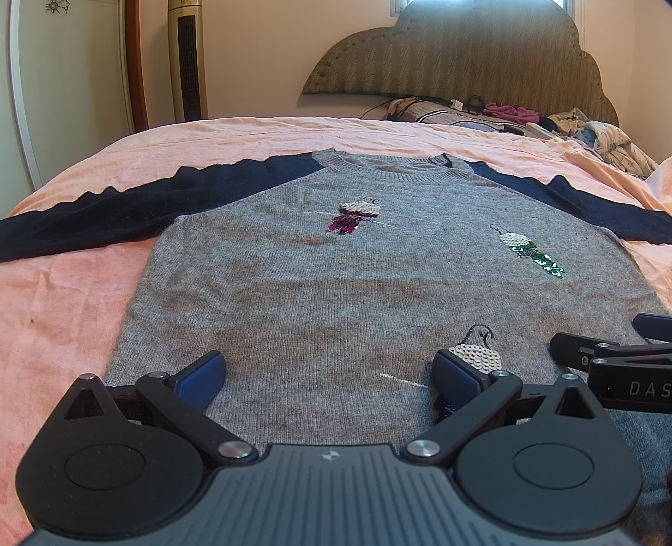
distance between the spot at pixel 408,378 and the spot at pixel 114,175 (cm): 43
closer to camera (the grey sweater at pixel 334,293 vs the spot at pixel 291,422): spot at pixel 291,422
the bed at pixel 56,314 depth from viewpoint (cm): 15
